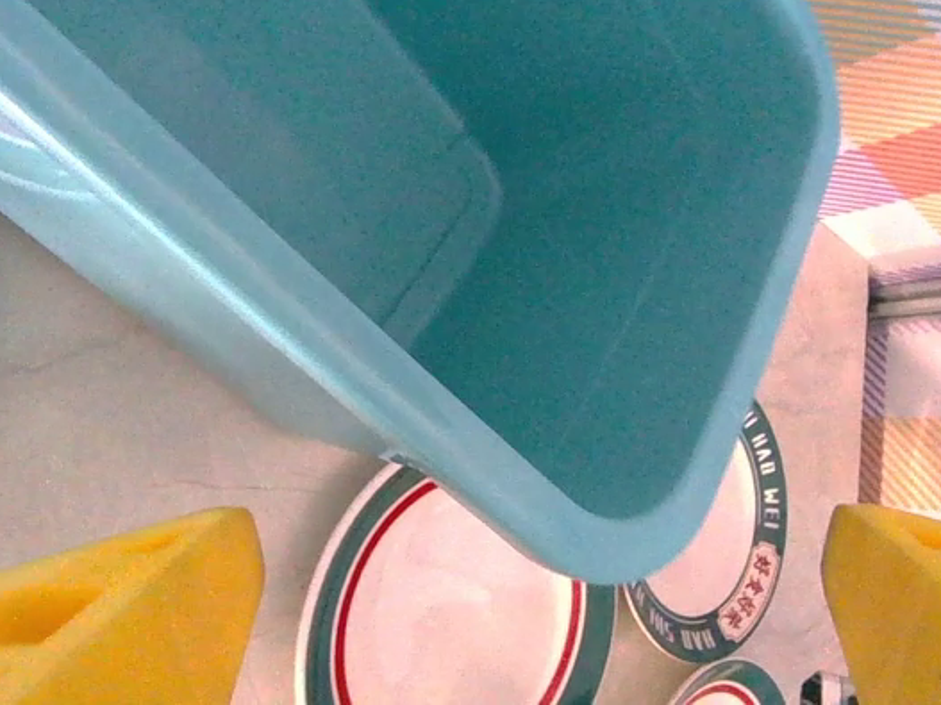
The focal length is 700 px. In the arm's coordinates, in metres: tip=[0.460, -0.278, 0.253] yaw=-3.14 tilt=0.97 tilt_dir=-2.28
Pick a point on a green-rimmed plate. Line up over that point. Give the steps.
Green-rimmed plate: pixel (702, 605)
Spot straight below the gripper: (109, 477)
Error right in the picture ≈ 0.344 m
Error up in the picture ≈ -0.094 m
Picture right, in the arm's axes = (cos(yaw), sin(yaw)) = (cos(-3.14), sin(-3.14)) = (-1.000, -0.002)
Picture up, in the arm's axes = (-sin(yaw), cos(yaw)) = (0.002, -1.000)
Move = error right × picture right + error up × picture up = 0.344 × (-1.000, -0.002) + (-0.094) × (0.002, -1.000) = (-0.344, 0.093) m
Target = tip + move = (0.460, -0.278) + (-0.344, 0.093) = (0.116, -0.185) m
Length of the move = √((-0.344)² + 0.093²) = 0.356 m
Lined up before moving (within 0.02 m)? 0.356 ≥ 0.02, so no
